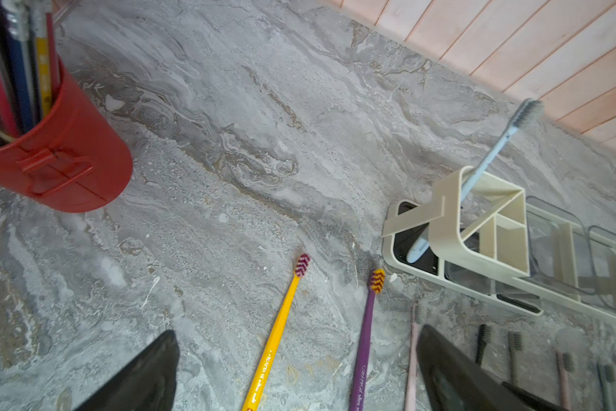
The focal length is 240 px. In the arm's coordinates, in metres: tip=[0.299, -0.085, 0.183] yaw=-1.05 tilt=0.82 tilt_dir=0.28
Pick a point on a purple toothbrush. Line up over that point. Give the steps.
Purple toothbrush: at (376, 279)
Going straight down, the gripper lands at: (258, 305)
Error right in the picture ≈ 0.131 m
Error up in the picture ≈ 0.023 m
Picture right, in the arm's axes = (cos(yaw), sin(yaw)) = (cos(-1.05), sin(-1.05)) = (0.498, -0.867)
Picture up, in the arm's axes = (-sin(yaw), cos(yaw)) = (0.867, 0.498)
Move = error right × picture right + error up × picture up = 0.131 × (0.498, -0.867) + 0.023 × (0.867, 0.498) = (0.085, -0.102) m
Goal = tip + move = (0.299, -0.085) + (0.085, -0.102) = (0.384, -0.187) m
Distance to move = √(0.085² + (-0.102)²) = 0.133 m
Lined up already (within 0.02 m)? 0.133 ≥ 0.02, so no
